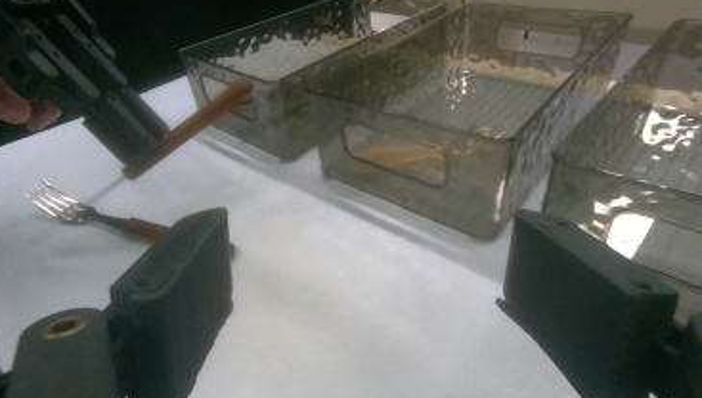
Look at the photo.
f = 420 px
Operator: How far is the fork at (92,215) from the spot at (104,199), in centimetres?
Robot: The actual distance between the fork at (92,215) and the spot at (104,199) is close to 2.6 centimetres.
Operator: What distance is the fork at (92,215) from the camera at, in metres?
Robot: Relative to the camera, the fork at (92,215) sits at a depth of 0.323 metres.
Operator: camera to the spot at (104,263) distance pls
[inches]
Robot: The camera is separated from the spot at (104,263) by 11.2 inches.
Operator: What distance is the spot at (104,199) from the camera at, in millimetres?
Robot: The spot at (104,199) has a depth from the camera of 345 millimetres.
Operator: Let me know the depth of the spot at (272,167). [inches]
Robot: From where the picture was taken, the spot at (272,167) is about 14.4 inches away.
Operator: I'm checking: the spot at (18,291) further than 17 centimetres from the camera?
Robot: Yes.
